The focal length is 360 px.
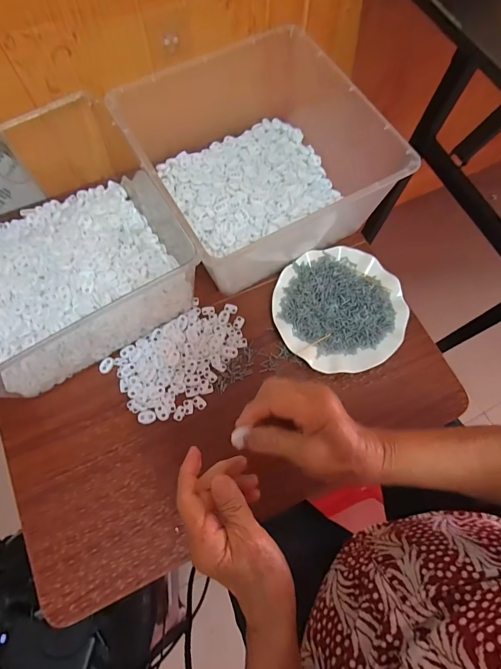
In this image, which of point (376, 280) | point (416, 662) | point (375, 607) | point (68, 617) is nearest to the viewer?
point (416, 662)

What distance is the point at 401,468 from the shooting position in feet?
0.968

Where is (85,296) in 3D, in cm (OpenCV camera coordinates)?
(-21.7, -5.0, 48.1)

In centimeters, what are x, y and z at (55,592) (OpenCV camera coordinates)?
(-22.0, 29.0, 41.0)

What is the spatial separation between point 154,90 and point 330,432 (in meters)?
0.515

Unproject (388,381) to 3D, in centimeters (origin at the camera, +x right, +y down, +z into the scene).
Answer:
(19.1, 6.5, 50.5)

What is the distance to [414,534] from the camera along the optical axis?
36.0cm

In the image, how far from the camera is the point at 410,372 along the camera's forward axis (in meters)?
0.510

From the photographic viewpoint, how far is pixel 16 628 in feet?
1.918

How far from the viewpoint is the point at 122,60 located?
470 millimetres

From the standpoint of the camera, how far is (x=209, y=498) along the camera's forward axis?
0.995ft

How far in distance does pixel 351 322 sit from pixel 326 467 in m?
0.265

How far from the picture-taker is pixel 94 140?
545mm

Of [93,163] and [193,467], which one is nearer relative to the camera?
[193,467]

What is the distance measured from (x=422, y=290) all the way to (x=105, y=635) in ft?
3.312

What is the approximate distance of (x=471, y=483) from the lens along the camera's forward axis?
301 millimetres

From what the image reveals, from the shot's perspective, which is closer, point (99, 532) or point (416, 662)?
point (416, 662)

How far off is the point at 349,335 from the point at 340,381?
0.065m

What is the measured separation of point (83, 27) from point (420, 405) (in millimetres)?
629

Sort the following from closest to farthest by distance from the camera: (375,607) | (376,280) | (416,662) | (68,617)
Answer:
(416,662) → (375,607) → (68,617) → (376,280)

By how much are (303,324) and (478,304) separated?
0.635 m

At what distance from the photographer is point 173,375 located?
0.490 metres

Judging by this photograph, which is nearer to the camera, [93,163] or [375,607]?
[375,607]
